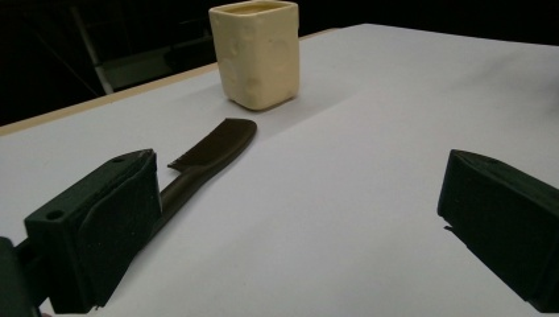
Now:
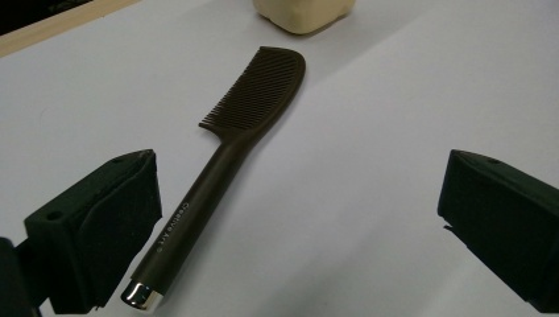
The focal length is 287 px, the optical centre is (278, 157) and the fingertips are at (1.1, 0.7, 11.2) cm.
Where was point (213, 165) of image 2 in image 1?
[169, 190]
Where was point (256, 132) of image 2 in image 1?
[210, 168]
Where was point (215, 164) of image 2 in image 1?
[171, 189]
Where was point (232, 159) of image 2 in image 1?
[185, 186]
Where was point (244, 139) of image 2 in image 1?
[199, 171]
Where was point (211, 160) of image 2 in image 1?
[169, 184]
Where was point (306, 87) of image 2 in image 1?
[256, 142]
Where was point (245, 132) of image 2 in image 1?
[201, 167]
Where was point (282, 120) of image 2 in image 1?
[235, 162]
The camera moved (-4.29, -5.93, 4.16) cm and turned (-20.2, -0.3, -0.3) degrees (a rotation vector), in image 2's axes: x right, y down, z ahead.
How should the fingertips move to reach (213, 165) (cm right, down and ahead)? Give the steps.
Match in image 1: (169, 190)
Lens distortion: small
Without the rotation = (169, 190) rotated by (20.2, 0.3, 0.3) degrees = (168, 87)
Shift in y = 87 - 165 = -78 px
Pixels from centre = 87 - 157 = -70 px
Depth = (focal length × move down - pixels from centre × move ahead) / shift = (287 × (-5.93) - (-70) × 4.16) / (-78) = (-1701.91 - (-291.2)) / (-78) = -1410.71 / (-78) = 18.1 cm
Right of the camera = (x - centre x) × depth / focal length = (213 - 278) × 18.1 / 287 = -4.1 cm
Down from the camera = (y - centre y) × depth / focal length = (165 - 157) × 18.1 / 287 = 0.5 cm
From the fingertips = (right, down, depth) - fingertips = (-4.1, 0.5, 18.1) - (1.1, 0.7, 11.2) = (-5.2, -0.2, 6.9) cm
Between the fingers? no
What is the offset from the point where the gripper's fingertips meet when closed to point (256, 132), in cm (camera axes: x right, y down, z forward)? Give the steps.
Match in image 1: (210, 168)
Lens distortion: small
Without the rotation = (210, 168) rotated by (20.2, 0.3, 0.3) degrees = (208, 63)
Shift in y = 63 - 132 = -69 px
Pixels from centre = 63 - 157 = -94 px
Depth = (focal length × move down - pixels from centre × move ahead) / shift = (287 × (-5.93) - (-94) × 4.16) / (-69) = (-1701.91 - (-391.04)) / (-69) = -1310.87 / (-69) = 19.0 cm
Right of the camera = (x - centre x) × depth / focal length = (256 - 278) × 19.0 / 287 = -1.5 cm
Down from the camera = (y - centre y) × depth / focal length = (132 - 157) × 19.0 / 287 = -1.7 cm
From the fingertips = (right, down, depth) - fingertips = (-1.5, -1.7, 19.0) - (1.1, 0.7, 11.2) = (-2.6, -2.4, 7.8) cm
Between the fingers? no
